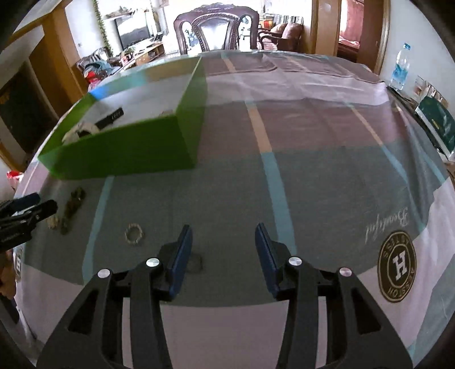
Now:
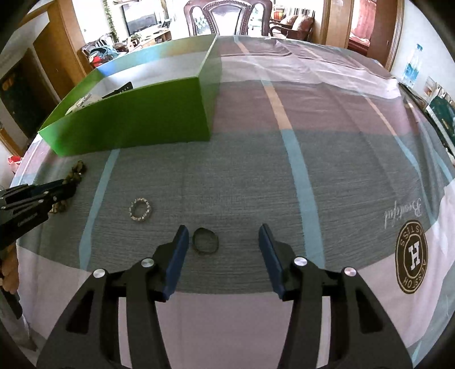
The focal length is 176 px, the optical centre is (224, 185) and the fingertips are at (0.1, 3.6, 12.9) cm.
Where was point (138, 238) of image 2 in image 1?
[133, 260]
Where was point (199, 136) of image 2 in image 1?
[184, 165]
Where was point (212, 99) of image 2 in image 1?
[197, 125]
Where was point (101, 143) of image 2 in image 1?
[97, 170]
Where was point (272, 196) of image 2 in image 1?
[251, 219]
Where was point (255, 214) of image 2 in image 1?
[236, 237]
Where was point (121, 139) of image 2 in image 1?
[114, 167]
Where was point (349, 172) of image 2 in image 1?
[329, 190]
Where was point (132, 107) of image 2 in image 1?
[121, 142]
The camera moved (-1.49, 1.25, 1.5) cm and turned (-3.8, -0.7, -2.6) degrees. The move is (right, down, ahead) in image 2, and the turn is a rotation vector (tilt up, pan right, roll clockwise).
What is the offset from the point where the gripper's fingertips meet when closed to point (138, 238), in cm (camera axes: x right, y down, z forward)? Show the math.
Same point in image 1: (133, 260)
Lens distortion: too large to triangulate
Depth by eye ≈ 13.1 cm
Right of the camera ≈ -7.3 cm
Down from the camera ≈ 4.5 cm
From the fingertips = (right, down, depth) − fingertips = (-7.3, 4.5, 13.1) − (0.1, 3.6, 12.9) = (-7.4, 0.9, 0.2) cm
If I closed now, would that point be between the fingertips? no
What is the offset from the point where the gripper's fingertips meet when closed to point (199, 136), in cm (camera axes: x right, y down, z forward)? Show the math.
Same point in image 1: (184, 165)
Lens distortion: small
Without the rotation = (184, 165) rotated by (3.8, 0.7, 2.6) degrees = (187, 151)
Parallax in y = 151 − 136 = 15 px
Pixels from centre = 151 − 185 = -34 px
Depth = (focal length × move down − pixels from centre × move ahead) ÷ parallax = (176 × 1.25 − (-34) × 1.5) ÷ 15 = (220 − (-51)) ÷ 15 = 271 ÷ 15 = 18.1 cm
Right of the camera = (x − centre x) × depth ÷ focal length = (199 − 224) × 18.1 ÷ 176 = -2.6 cm
Down from the camera = (y − centre y) × depth ÷ focal length = (136 − 185) × 18.1 ÷ 176 = -5.0 cm
From the fingertips = (right, down, depth) − fingertips = (-2.6, -5.0, 18.1) − (0.1, 3.6, 12.9) = (-2.7, -8.6, 5.2) cm
If I closed now, would that point be between the fingertips? no
